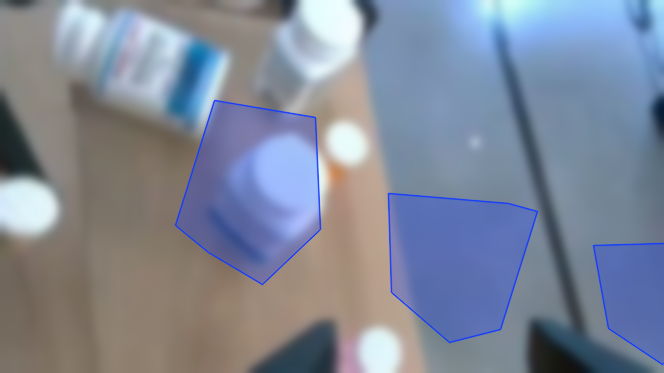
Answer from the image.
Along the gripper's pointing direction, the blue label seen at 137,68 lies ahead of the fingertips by 0.173 m.
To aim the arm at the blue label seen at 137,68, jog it 0.142 m to the left and 0.056 m up.
